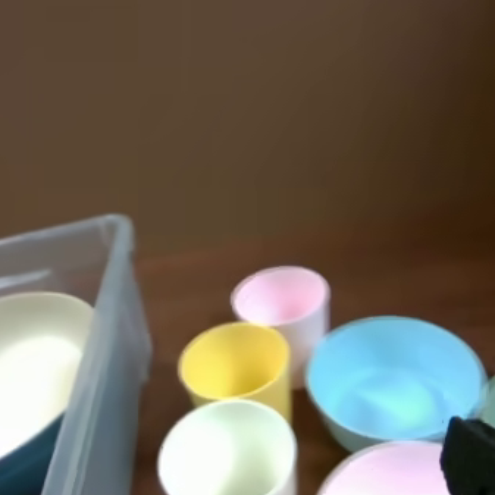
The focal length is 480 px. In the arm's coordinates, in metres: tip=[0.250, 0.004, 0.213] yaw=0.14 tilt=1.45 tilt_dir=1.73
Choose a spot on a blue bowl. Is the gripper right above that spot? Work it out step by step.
Blue bowl: pixel (397, 376)
Going straight down, the gripper lands: below the picture
Gap right in the picture ≈ 0.093 m
Gap up in the picture ≈ 0.219 m
Picture right, in the arm's axes = (cos(yaw), sin(yaw)) = (cos(0.14), sin(0.14)) = (0.990, 0.140)
Picture up, in the arm's axes = (-sin(yaw), cos(yaw)) = (-0.140, 0.990)
Move = gap right × picture right + gap up × picture up = 0.093 × (0.990, 0.140) + 0.219 × (-0.140, 0.990) = (0.061, 0.230) m
Target = tip + move = (0.250, 0.004) + (0.061, 0.230) = (0.311, 0.234) m
Length of the move = √(0.061² + 0.230²) = 0.238 m
Lined up (within 0.02 m)? 0.238 ≥ 0.02, so no
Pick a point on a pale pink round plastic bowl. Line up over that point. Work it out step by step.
Pale pink round plastic bowl: pixel (384, 491)
Going straight down, the gripper lands: below the picture
Gap right in the picture ≈ 0.054 m
Gap up in the picture ≈ 0.111 m
Picture right, in the arm's axes = (cos(yaw), sin(yaw)) = (cos(0.14), sin(0.14)) = (0.990, 0.140)
Picture up, in the arm's axes = (-sin(yaw), cos(yaw)) = (-0.140, 0.990)
Move = gap right × picture right + gap up × picture up = 0.054 × (0.990, 0.140) + 0.111 × (-0.140, 0.990) = (0.038, 0.117) m
Target = tip + move = (0.250, 0.004) + (0.038, 0.117) = (0.288, 0.121) m
Length of the move = √(0.038² + 0.117²) = 0.123 m
Lined up already (within 0.02 m)? 0.123 ≥ 0.02, so no
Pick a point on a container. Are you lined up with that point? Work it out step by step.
Container: pixel (71, 257)
Going straight down, the gripper lands: below the picture
Gap right in the picture ≈ -0.185 m
Gap up in the picture ≈ 0.338 m
Picture right, in the arm's axes = (cos(yaw), sin(yaw)) = (cos(0.14), sin(0.14)) = (0.990, 0.140)
Picture up, in the arm's axes = (-sin(yaw), cos(yaw)) = (-0.140, 0.990)
Move = gap right × picture right + gap up × picture up = -0.185 × (0.990, 0.140) + 0.338 × (-0.140, 0.990) = (-0.230, 0.309) m
Target = tip + move = (0.250, 0.004) + (-0.230, 0.309) = (0.020, 0.313) m
Length of the move = √((-0.230)² + 0.309²) = 0.385 m
Lined up (within 0.02 m)? 0.385 ≥ 0.02, so no
